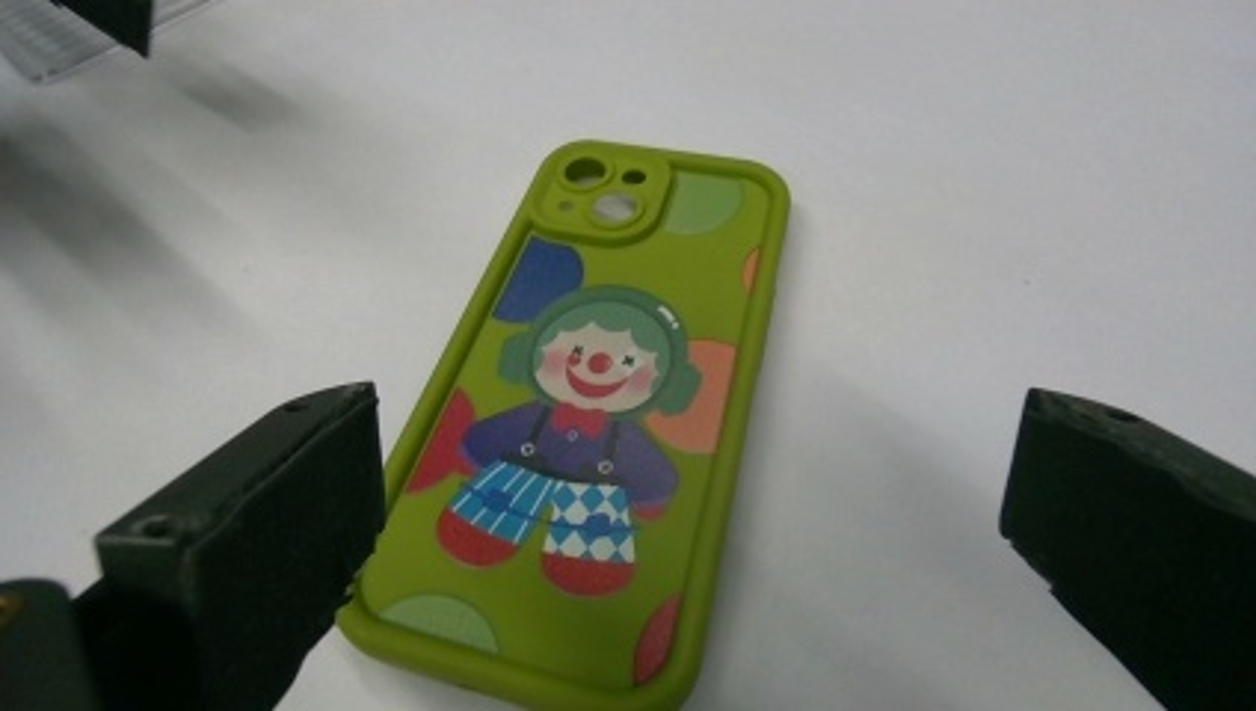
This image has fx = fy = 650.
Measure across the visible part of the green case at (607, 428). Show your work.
Real size ~ 7.5 cm
Edge pixels: (425, 392), (739, 454)
Size in pixels = sqrt((739 - 425)**2 + (454 - 392)**2) = 320 px
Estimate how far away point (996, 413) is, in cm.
15.1
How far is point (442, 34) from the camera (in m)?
0.27
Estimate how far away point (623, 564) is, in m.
0.13
